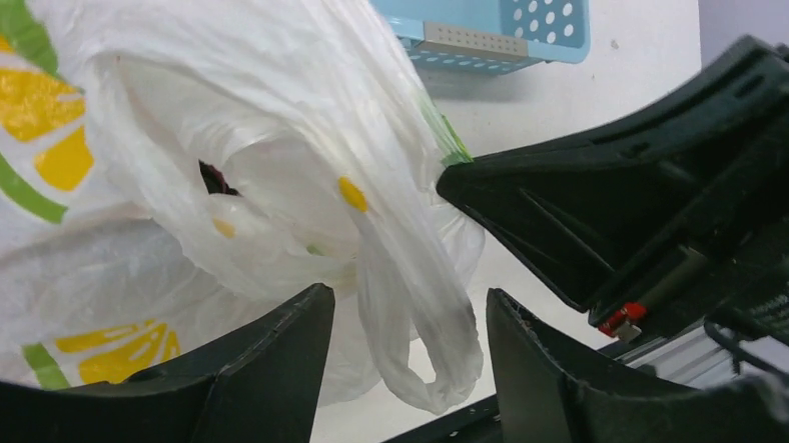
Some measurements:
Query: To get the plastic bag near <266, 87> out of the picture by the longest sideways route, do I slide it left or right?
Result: right
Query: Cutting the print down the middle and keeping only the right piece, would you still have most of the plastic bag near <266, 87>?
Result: no
